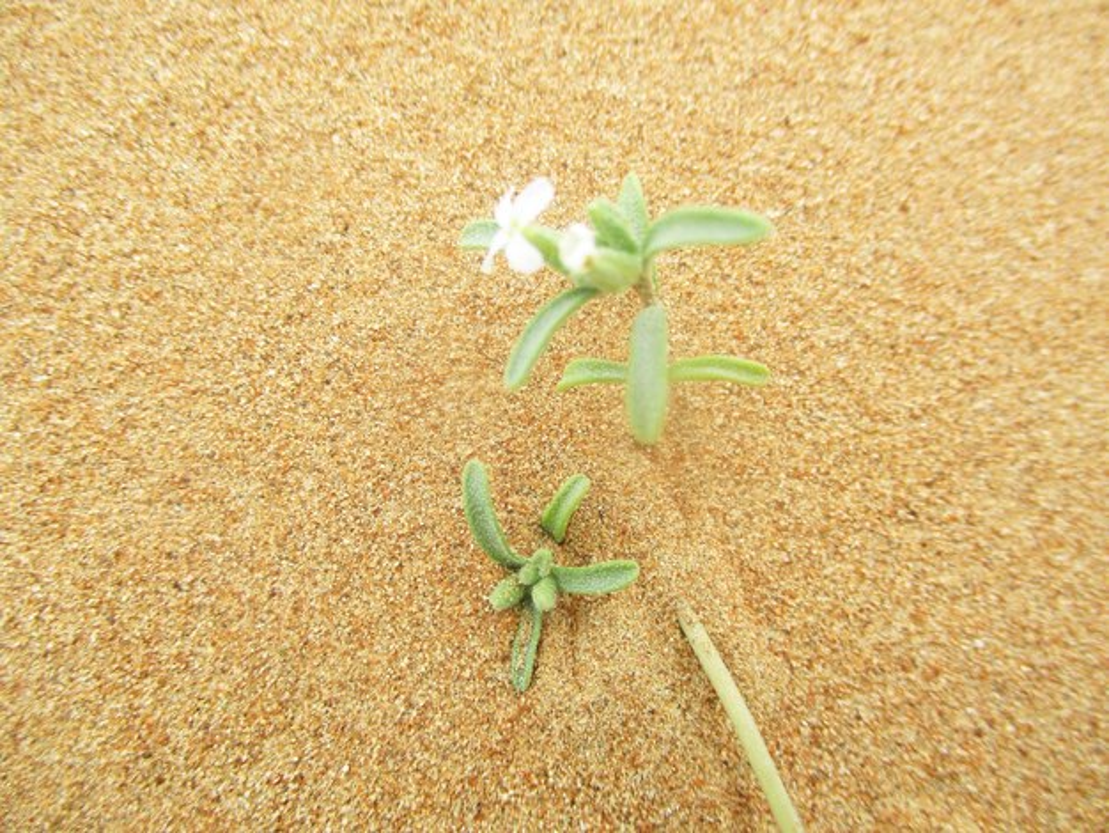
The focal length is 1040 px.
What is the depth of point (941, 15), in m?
0.17
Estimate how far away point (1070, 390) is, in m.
0.15
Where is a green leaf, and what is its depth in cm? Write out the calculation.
Pixel: (647, 376)
Opposite edges: (645, 443), (651, 305)
Size in pixels = sqrt((651 - 645)^2 + (443 - 305)^2) = 138 px
Real size ≈ 1.8 cm
Depth = focal length * real size / size in pixels = 1040 * 1.8 / 138 = 13.6 cm
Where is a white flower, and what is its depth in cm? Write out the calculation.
Pixel: (518, 224)
Opposite edges: (489, 272), (539, 178)
Size in pixels = sqrt((539 - 489)^2 + (272 - 178)^2) = 106 px
Real size ≈ 1.4 cm
Depth = focal length * real size / size in pixels = 1040 * 1.4 / 106 = 13.7 cm
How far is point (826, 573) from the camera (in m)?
0.15
